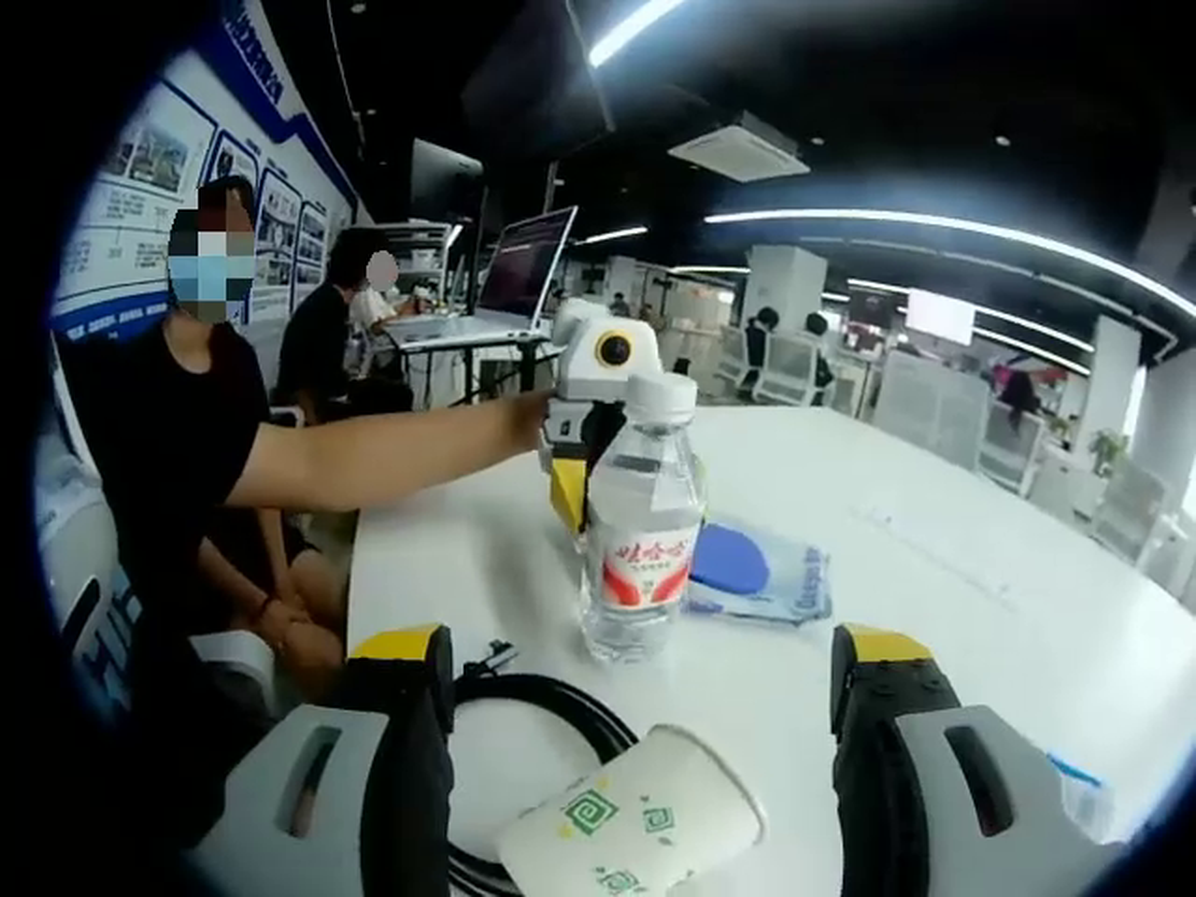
The breadth of the cap is about 3.1 centimetres.
Seen from the camera, the cap lies at a depth of 17.2 centimetres.
